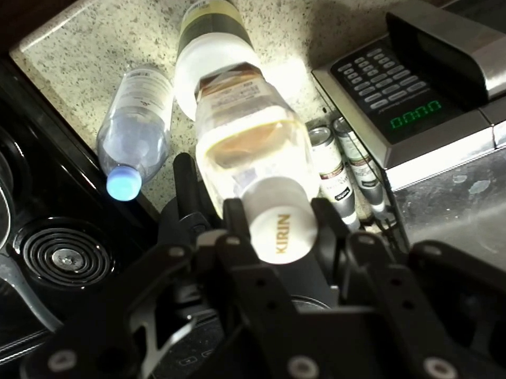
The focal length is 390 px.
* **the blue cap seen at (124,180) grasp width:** 1.3 inches
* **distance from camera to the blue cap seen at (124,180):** 14.2 inches
